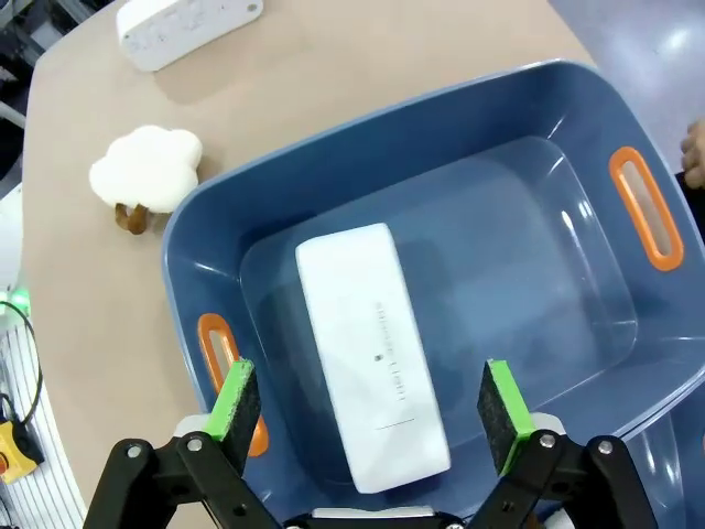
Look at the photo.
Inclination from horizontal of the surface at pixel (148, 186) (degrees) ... 20°
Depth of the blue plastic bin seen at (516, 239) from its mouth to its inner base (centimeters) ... 8.7 cm
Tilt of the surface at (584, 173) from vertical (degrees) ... 7°
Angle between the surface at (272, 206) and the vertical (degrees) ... 4°
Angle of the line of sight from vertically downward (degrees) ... 13°
